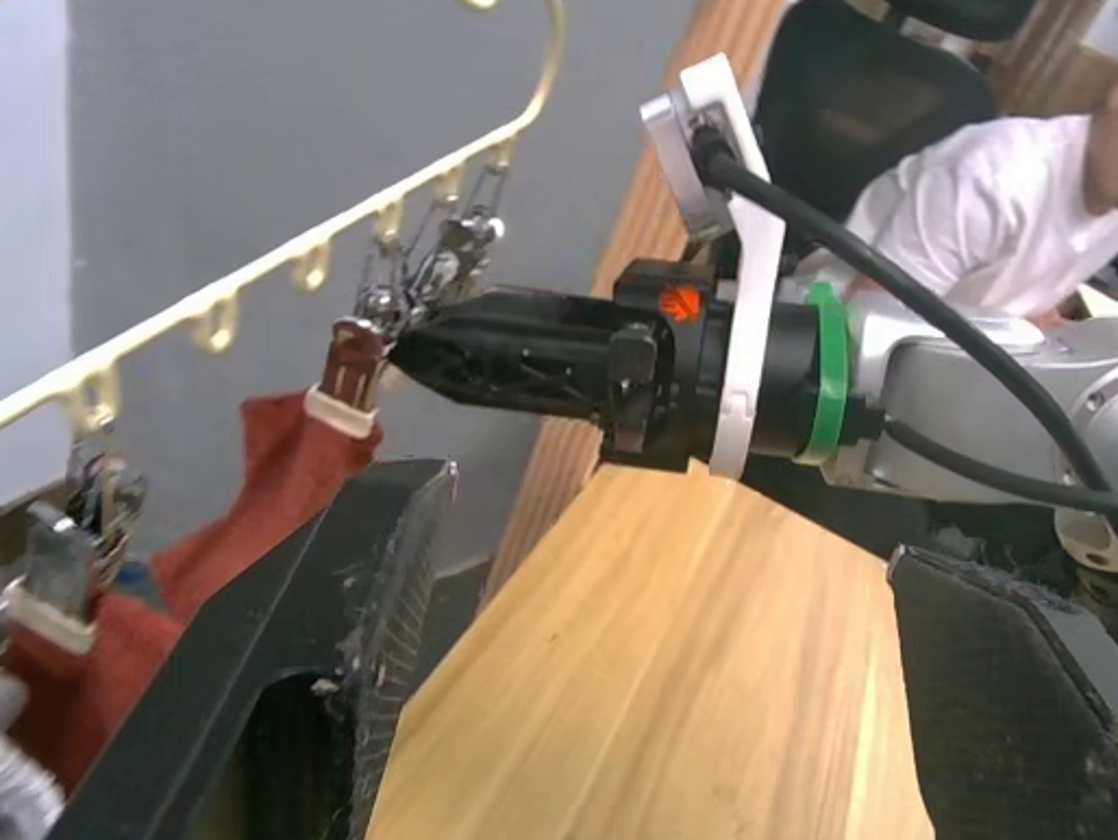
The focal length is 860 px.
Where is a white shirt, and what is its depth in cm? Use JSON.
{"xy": [982, 218], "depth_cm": 100.4}
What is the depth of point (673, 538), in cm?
64.9
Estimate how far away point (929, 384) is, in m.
0.24
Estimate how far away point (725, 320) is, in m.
0.25
